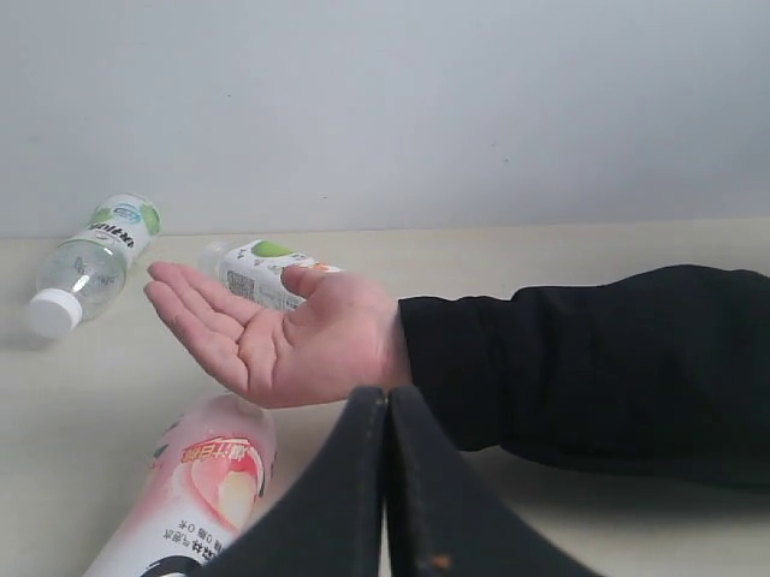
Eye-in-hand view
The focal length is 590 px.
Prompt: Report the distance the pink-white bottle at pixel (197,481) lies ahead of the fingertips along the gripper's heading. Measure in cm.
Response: 14.4

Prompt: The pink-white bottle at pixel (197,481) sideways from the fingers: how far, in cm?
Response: 9.1 left

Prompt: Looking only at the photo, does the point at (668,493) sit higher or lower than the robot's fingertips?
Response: lower

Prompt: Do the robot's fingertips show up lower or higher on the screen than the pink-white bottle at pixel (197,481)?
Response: higher

